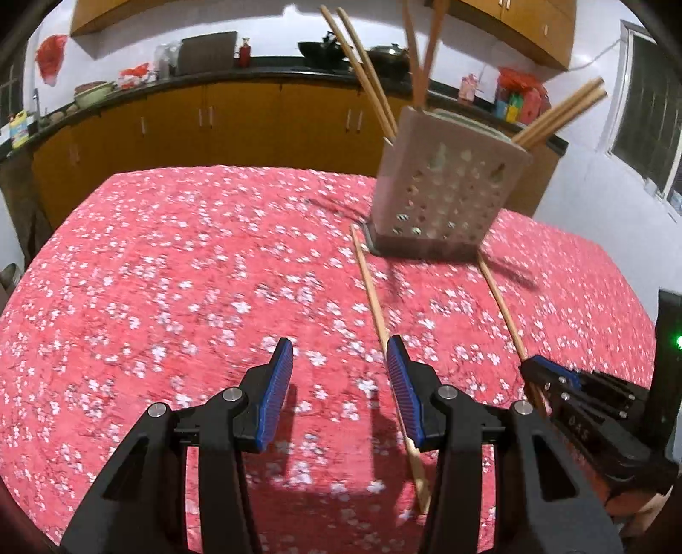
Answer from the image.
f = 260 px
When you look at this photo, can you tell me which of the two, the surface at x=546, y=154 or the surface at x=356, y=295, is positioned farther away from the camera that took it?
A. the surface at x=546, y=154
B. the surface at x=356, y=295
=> A
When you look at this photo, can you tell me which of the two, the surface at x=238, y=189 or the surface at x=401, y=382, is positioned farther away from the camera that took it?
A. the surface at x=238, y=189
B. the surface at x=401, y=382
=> A
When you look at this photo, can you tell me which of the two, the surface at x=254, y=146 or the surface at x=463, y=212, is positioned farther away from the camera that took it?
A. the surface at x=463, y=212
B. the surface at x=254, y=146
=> B
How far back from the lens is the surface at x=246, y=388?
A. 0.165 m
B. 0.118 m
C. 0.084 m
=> C
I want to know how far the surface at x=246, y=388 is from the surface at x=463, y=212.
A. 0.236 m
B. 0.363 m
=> A
